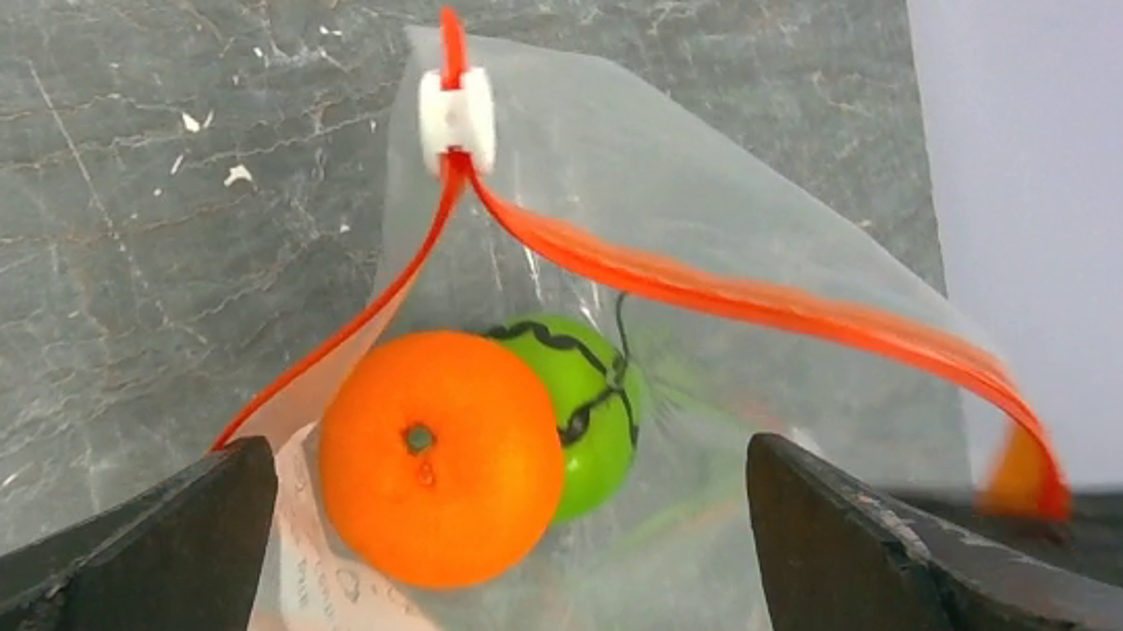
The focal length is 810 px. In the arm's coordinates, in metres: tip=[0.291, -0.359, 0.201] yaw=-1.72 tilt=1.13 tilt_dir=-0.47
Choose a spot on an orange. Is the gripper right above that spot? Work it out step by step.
Orange: at (439, 453)
Spot straight below the gripper: (235, 465)
Gap right in the image: about 0.037 m
Gap up in the image: about 0.003 m
Image right, in the arm's axes = (cos(yaw), sin(yaw)) = (cos(-1.72), sin(-1.72)) = (-0.149, -0.989)
Image up, in the arm's axes = (-sin(yaw), cos(yaw)) = (0.989, -0.149)
Move = gap right * image right + gap up * image up = 0.037 * (-0.149, -0.989) + 0.003 * (0.989, -0.149) = (-0.003, -0.037) m
New position = tip + move = (0.291, -0.359) + (-0.003, -0.037) = (0.288, -0.396) m
Distance to move = sqrt((-0.003)^2 + (-0.037)^2) = 0.037 m
Lined up (within 0.02 m)? 0.037 >= 0.02, so no
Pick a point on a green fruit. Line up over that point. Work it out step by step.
Green fruit: at (596, 387)
Spot straight below the gripper: (235, 465)
Gap right in the image: about 0.109 m
Gap up in the image: about 0.028 m
Image right, in the arm's axes = (cos(yaw), sin(yaw)) = (cos(-1.72), sin(-1.72)) = (-0.149, -0.989)
Image up, in the arm's axes = (-sin(yaw), cos(yaw)) = (0.989, -0.149)
Move = gap right * image right + gap up * image up = 0.109 * (-0.149, -0.989) + 0.028 * (0.989, -0.149) = (0.011, -0.112) m
New position = tip + move = (0.291, -0.359) + (0.011, -0.112) = (0.302, -0.471) m
Distance to move = sqrt(0.011^2 + (-0.112)^2) = 0.113 m
Lined up to begin with (within 0.02 m)? 0.113 >= 0.02, so no
